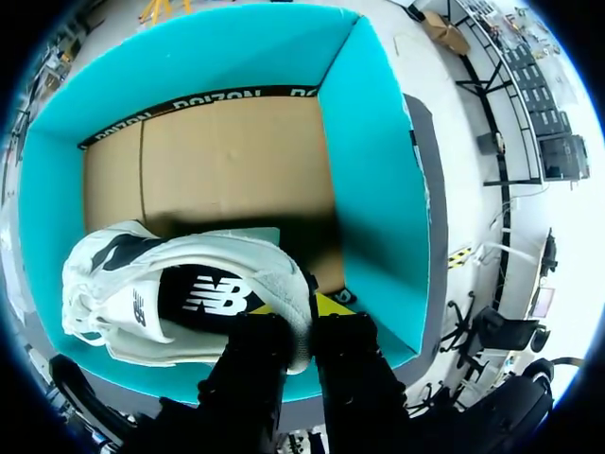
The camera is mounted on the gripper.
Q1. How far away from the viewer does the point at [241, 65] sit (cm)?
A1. about 15 centimeters

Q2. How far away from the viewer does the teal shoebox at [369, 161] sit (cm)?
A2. about 16 centimeters

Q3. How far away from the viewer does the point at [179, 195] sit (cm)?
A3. about 21 centimeters

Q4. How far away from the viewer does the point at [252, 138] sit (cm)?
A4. about 22 centimeters

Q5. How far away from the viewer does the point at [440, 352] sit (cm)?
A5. about 142 centimeters

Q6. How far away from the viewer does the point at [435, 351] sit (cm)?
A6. about 34 centimeters

